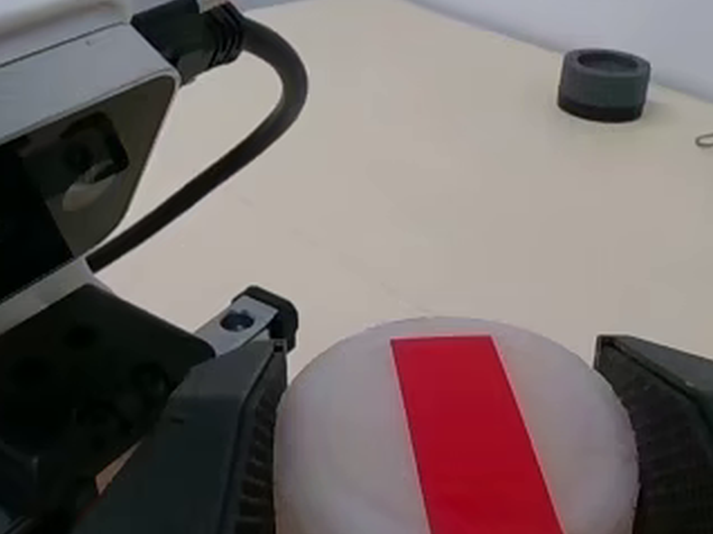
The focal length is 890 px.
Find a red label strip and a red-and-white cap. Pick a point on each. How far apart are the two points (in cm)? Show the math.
Red label strip: at (494, 528), depth ≈ 7.9 cm
Red-and-white cap: at (456, 463), depth ≈ 8.5 cm
Gap across the image ≈ 0.5 cm
Depth gap = 8.5 − 7.9 = 0.6 cm
Total distance = √(gap across the image² + depth gap²) = √(0.5² + 0.6²) = 0.8 cm
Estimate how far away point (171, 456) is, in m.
0.075
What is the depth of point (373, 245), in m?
0.484
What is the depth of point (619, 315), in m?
0.433
